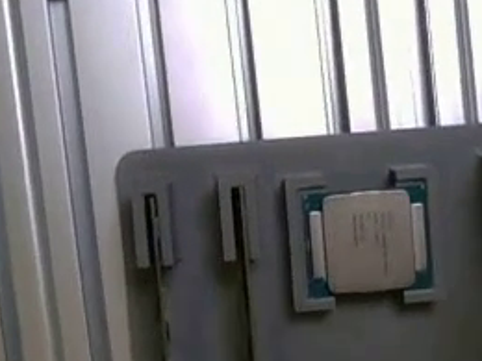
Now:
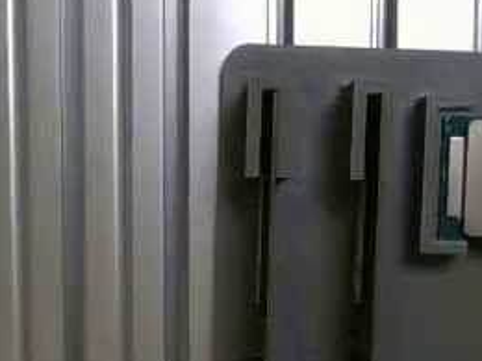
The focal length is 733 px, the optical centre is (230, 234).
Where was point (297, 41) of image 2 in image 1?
[176, 142]
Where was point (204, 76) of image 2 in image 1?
[103, 178]
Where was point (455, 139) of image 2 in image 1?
[313, 214]
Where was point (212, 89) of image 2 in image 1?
[110, 189]
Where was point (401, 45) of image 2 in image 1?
[265, 134]
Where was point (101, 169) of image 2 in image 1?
[25, 267]
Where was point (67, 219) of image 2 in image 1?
[2, 312]
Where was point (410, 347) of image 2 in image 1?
out of view
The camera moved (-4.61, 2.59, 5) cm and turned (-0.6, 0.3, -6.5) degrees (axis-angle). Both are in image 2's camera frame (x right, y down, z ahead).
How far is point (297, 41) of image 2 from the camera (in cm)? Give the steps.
Match in image 1: (176, 142)
Lens distortion: small
With the camera's turn undone = (176, 142) rotated by (0.6, -0.3, 6.5) degrees = (183, 128)
Shift in x = 183 - 297 = -114 px
Pixels from centre = 183 - 230 = -47 px
Depth = (focal length · move right - pixels from centre · move ahead) / shift = (733 · (-4.61) - (-47) · 5) / (-114) = (-3379.13 - (-235)) / (-114) = -3144.13 / (-114) = 27.6 cm
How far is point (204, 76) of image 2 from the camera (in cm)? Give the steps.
Match in image 1: (103, 178)
Lens distortion: small
With the camera's turn undone = (103, 178) rotated by (0.6, -0.3, 6.5) degrees = (107, 156)
Shift in x = 107 - 204 = -97 px
Pixels from centre = 107 - 230 = -123 px
Depth = (focal length · move right - pixels from centre · move ahead) / shift = (733 · (-4.61) - (-123) · 5) / (-97) = (-3379.13 - (-615)) / (-97) = -2764.13 / (-97) = 28.5 cm
